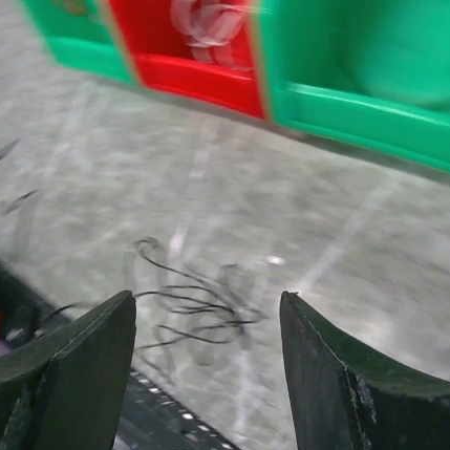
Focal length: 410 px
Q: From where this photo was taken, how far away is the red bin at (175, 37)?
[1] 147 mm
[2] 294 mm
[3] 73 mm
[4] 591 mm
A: 2
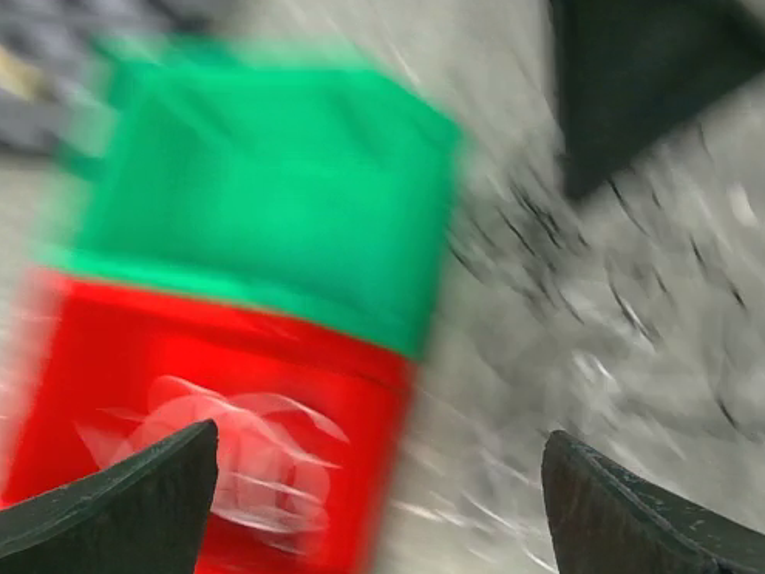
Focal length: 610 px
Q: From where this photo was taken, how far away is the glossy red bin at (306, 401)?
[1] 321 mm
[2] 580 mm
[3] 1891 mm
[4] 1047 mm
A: 1
